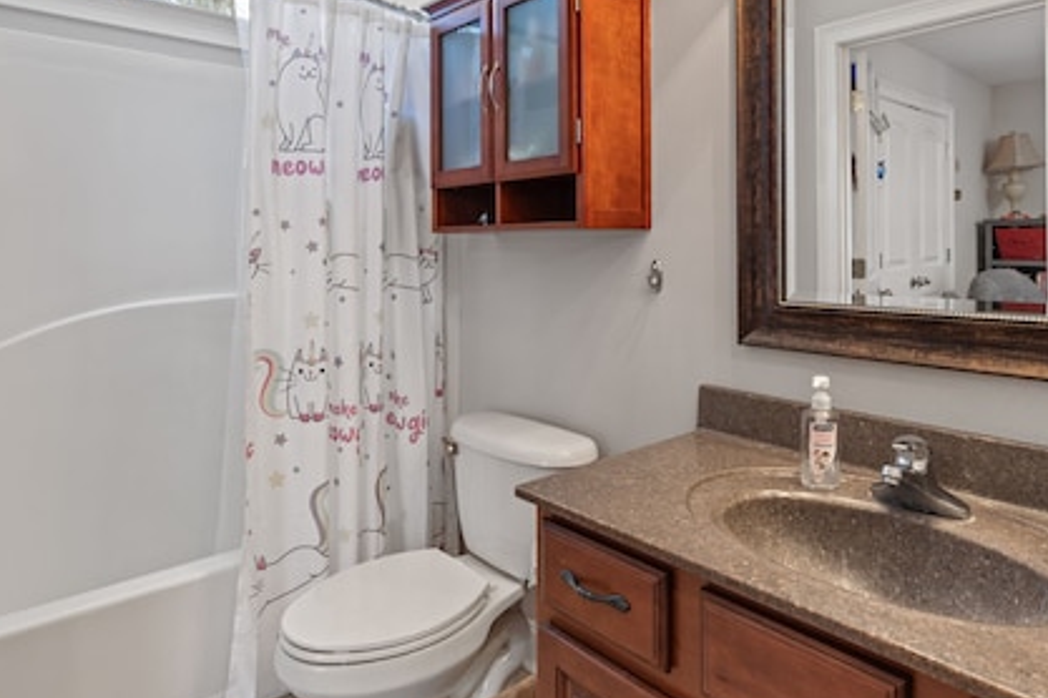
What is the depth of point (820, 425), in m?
1.117
